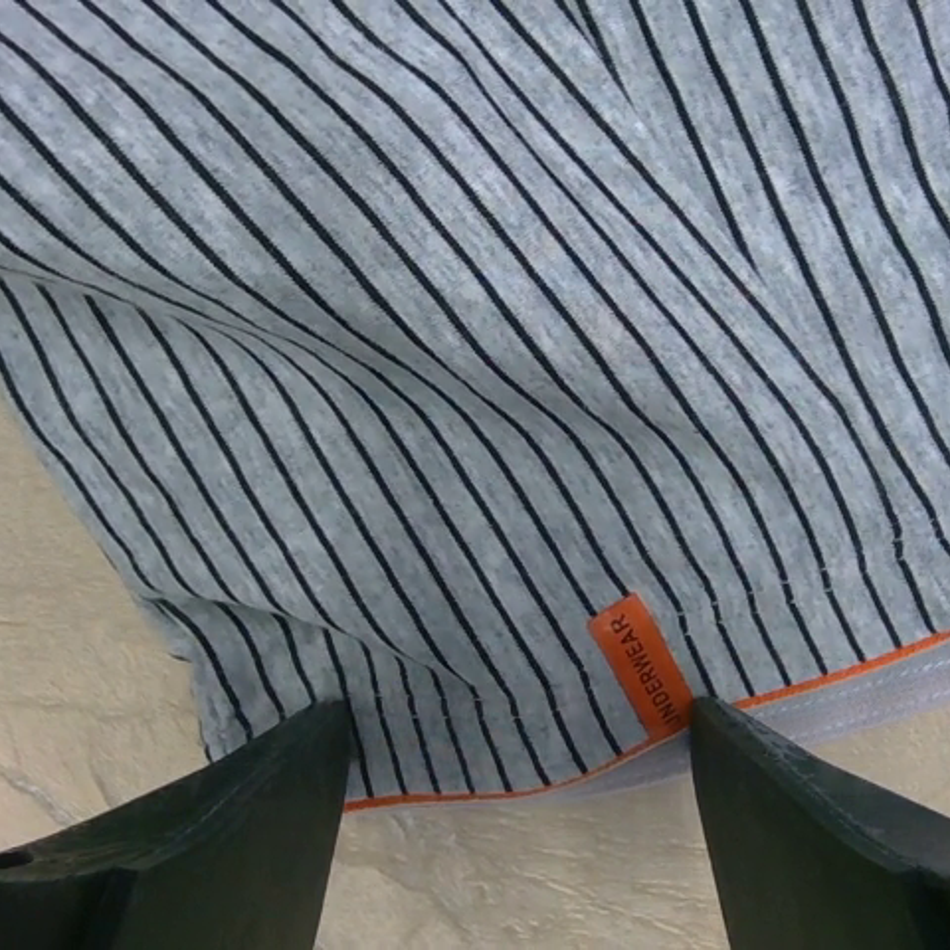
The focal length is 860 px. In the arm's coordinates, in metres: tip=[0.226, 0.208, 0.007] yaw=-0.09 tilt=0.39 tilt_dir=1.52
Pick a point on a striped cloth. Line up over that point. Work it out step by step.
Striped cloth: pixel (782, 315)
Where the gripper would land: (520, 695)
Offset right in the image: about 0.039 m
Offset up in the image: about 0.064 m
Image right, in the arm's axes = (cos(yaw), sin(yaw)) = (cos(-0.09), sin(-0.09)) = (0.996, -0.090)
Image up, in the arm's axes = (-sin(yaw), cos(yaw)) = (0.090, 0.996)
Move = offset right * image right + offset up * image up = 0.039 * (0.996, -0.090) + 0.064 * (0.090, 0.996) = (0.045, 0.060) m
New position = tip + move = (0.226, 0.208) + (0.045, 0.060) = (0.271, 0.268) m
Length of the move = sqrt(0.045^2 + 0.060^2) = 0.075 m
Lined up already (within 0.02 m)? 0.075 >= 0.02, so no
